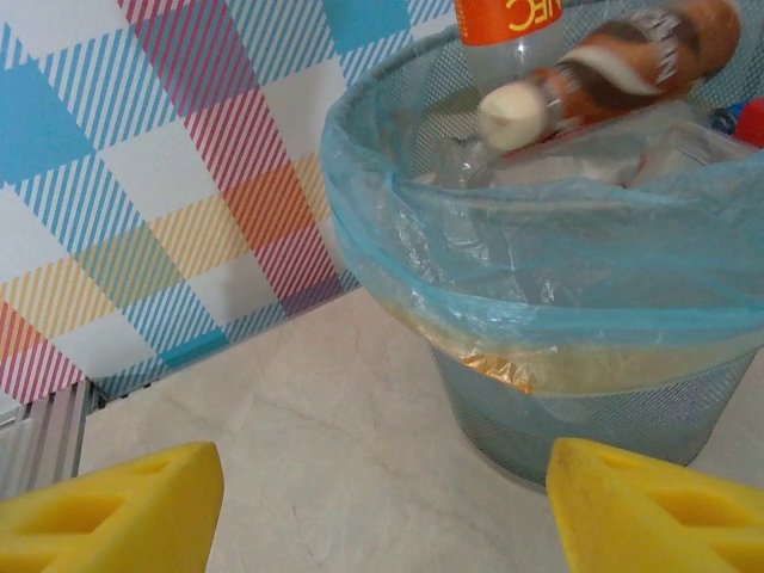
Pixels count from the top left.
(1) Say whether I should move up or down, in my camera's view, to point at the bottle at pixel (510, 36).
Solution: up
(2) How far should I advance the hand so its fingertips are level with the bottle at pixel (510, 36), in inches? No need to be exact.
Solution: around 9 inches
(3) Am I to the right of the bottle at pixel (510, 36), meaning I should slide left?
Solution: nope
